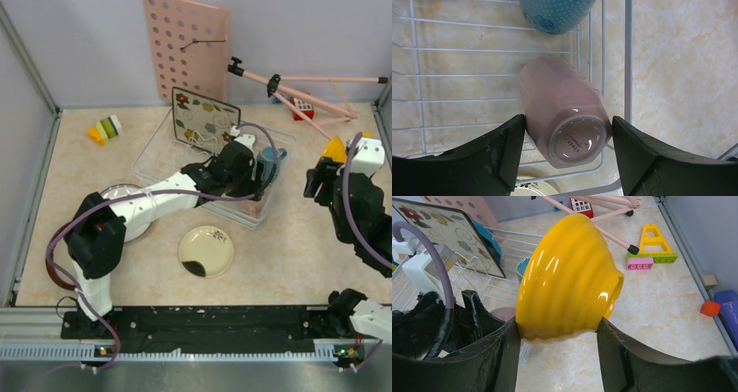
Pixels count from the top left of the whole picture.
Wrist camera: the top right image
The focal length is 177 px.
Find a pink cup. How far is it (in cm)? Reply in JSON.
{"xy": [555, 98], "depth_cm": 13.1}
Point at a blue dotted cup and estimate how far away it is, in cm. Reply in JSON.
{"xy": [555, 14], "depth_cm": 16.7}
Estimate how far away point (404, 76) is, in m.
0.211
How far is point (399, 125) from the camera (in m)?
0.214
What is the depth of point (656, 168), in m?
0.072
